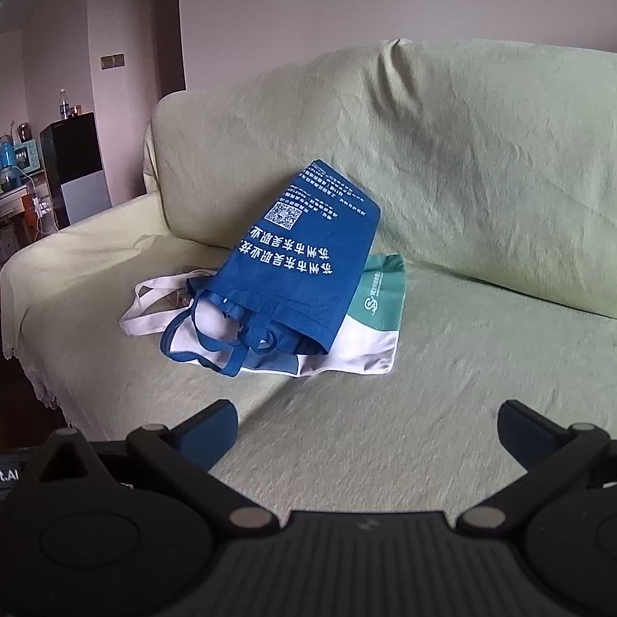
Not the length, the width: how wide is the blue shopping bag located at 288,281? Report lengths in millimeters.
~200 mm.
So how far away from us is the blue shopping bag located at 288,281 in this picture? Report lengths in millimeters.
~571 mm.
